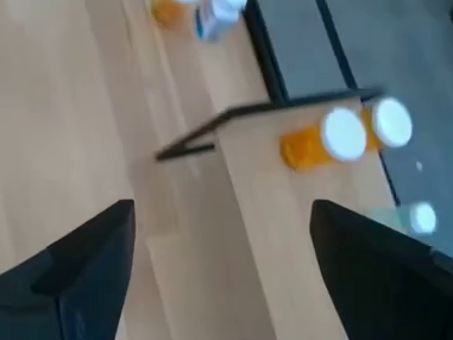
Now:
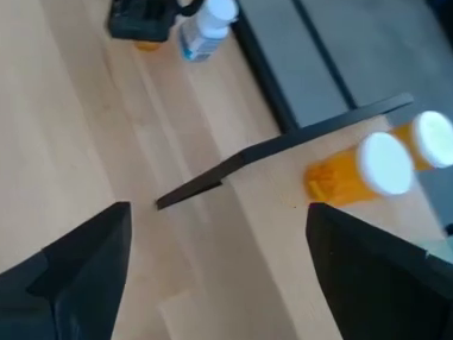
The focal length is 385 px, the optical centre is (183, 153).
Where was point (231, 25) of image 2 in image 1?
[243, 13]
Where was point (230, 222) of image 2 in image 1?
[218, 183]
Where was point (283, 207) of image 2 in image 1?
[258, 163]
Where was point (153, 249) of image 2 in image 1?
[149, 194]
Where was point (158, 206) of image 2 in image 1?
[157, 159]
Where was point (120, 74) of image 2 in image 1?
[139, 43]
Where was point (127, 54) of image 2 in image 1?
[148, 26]
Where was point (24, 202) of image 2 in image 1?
[46, 139]
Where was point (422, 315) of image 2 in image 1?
on the gripper
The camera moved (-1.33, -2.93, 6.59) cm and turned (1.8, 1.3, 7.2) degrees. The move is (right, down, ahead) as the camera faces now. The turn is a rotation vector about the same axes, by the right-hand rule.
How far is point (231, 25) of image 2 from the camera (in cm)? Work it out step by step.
In image 1: (243, 13)
Lens distortion: small
Without the rotation = (243, 13) rotated by (-1.8, -1.3, -7.2) degrees = (217, 21)
Shift in x = 217 - 231 = -14 px
Pixels from centre = 217 - 183 = 34 px
Depth = (focal length * move right - pixels from centre * move ahead) / shift = (385 * (-1.33) - 34 * 6.59) / (-14) = (-512.05 - 224.06) / (-14) = -736.11 / (-14) = 52.6 cm
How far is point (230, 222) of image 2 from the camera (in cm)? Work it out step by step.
In image 1: (218, 183)
Lens distortion: small
Without the rotation = (218, 183) rotated by (-1.8, -1.3, -7.2) degrees = (214, 191)
Shift in y = 191 - 222 = -31 px
Pixels from centre = 191 - 153 = 38 px
Depth = (focal length * move down - pixels from centre * move ahead) / shift = (385 * (-2.93) - 38 * 6.59) / (-31) = (-1128.05 - 250.42) / (-31) = -1378.47 / (-31) = 44.5 cm
